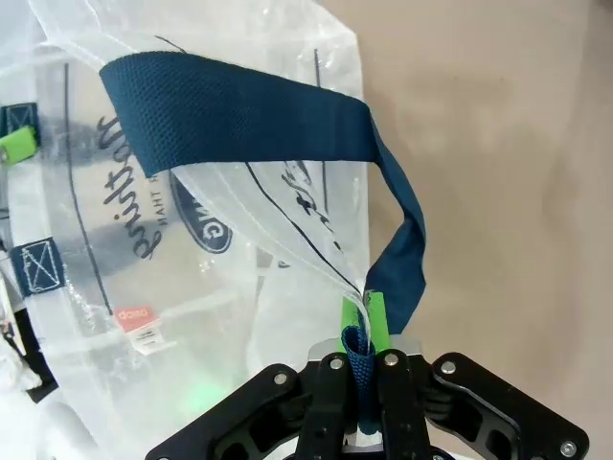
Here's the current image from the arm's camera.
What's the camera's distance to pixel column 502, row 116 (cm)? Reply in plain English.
From the lens, pixel column 502, row 116 is about 23.6 centimetres away.
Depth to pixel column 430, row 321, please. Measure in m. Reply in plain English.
The distance from the camera to pixel column 430, row 321 is 0.298 metres.
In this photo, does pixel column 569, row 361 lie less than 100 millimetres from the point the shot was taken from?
no
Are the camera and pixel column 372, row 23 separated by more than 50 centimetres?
no
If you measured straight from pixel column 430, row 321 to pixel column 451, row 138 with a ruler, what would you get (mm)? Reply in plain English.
From pixel column 430, row 321 to pixel column 451, row 138 it is 162 millimetres.
